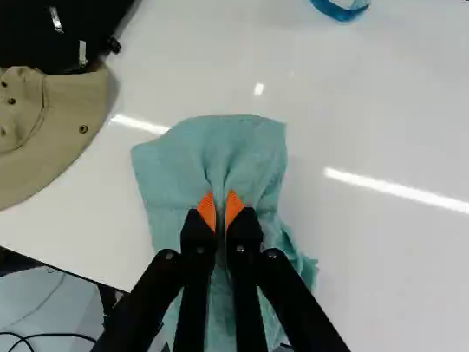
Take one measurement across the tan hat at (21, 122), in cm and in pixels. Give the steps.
Actual size: about 17.8 cm
Endpoints: (21, 67), (21, 201)
Size in the image = 201 - 67 = 134 px
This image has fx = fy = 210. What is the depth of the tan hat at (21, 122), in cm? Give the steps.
Distance = focal length * actual size / size in the image = 210 * 17.8 / 134 = 27.9 cm
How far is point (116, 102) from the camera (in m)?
0.30
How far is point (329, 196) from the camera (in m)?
0.24
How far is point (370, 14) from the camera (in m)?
0.35
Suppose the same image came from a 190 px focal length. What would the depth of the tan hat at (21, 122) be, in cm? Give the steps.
Distance = focal length * actual size / size in the image = 190 * 17.8 / 134 = 25.2 cm
